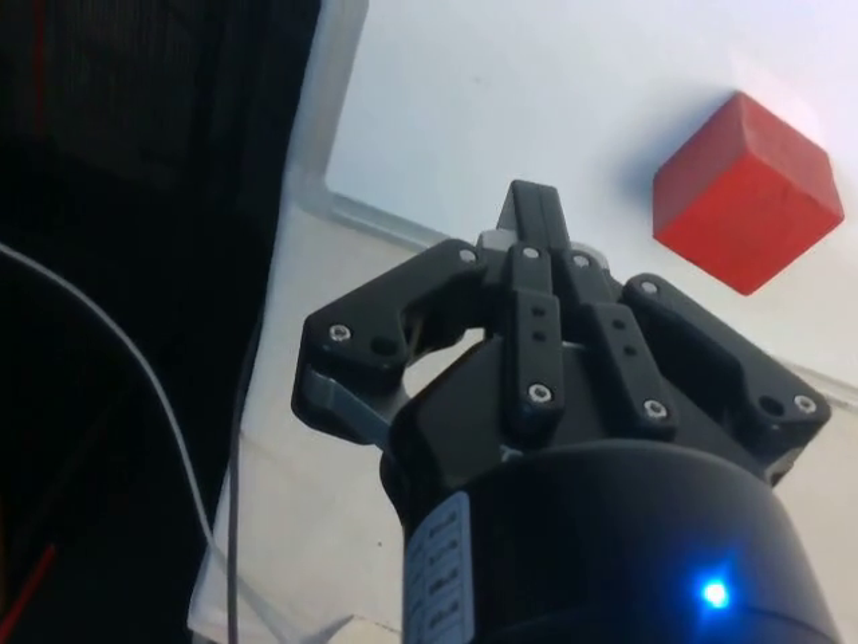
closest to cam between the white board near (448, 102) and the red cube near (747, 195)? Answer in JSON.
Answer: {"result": "red cube"}
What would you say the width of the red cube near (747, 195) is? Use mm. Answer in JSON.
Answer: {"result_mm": 71}
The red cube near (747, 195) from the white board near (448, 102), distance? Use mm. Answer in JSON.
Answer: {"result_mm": 134}
